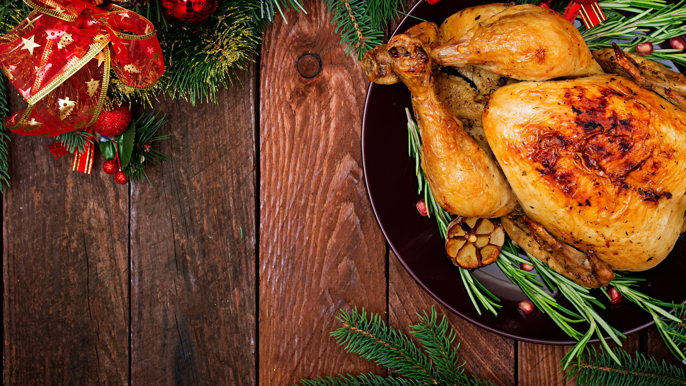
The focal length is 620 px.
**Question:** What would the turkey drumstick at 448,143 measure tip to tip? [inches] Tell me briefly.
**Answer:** Best guess, 5.7 in.

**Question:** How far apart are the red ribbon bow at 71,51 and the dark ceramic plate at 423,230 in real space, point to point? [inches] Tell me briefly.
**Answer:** 11.6 in

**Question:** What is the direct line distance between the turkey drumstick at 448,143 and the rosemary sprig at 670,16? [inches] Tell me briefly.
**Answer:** Somewhere around 8.1 in.

